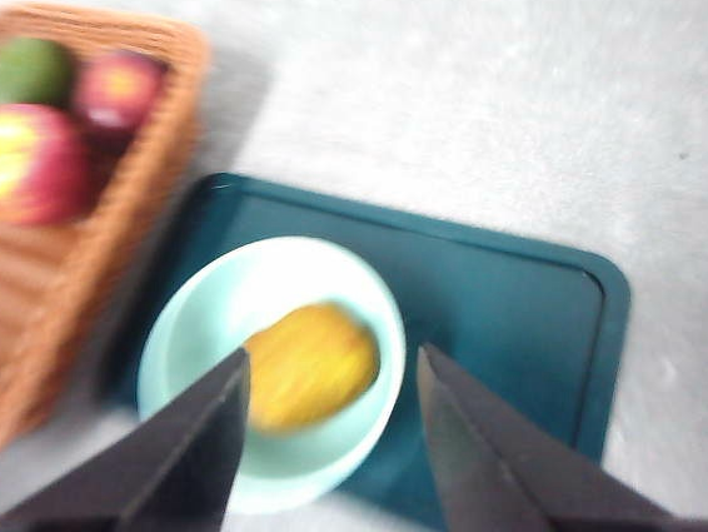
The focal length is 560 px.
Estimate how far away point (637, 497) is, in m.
0.069
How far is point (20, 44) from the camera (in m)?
0.379
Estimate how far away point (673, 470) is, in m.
0.255
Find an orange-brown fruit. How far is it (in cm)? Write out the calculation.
Position in the image: (310, 364)
Opposite edges: (277, 321), (333, 414)
Apparent size = sqrt((333 - 277)^2 + (414 - 321)^2) = 109 px
Actual size: about 5.2 cm
Distance from the camera = focal length * actual size / apparent size = 560 * 5.2 / 109 = 26.7 cm
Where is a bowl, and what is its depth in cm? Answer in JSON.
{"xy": [190, 351], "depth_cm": 28.7}
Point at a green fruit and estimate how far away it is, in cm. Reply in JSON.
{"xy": [28, 71], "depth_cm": 36.4}
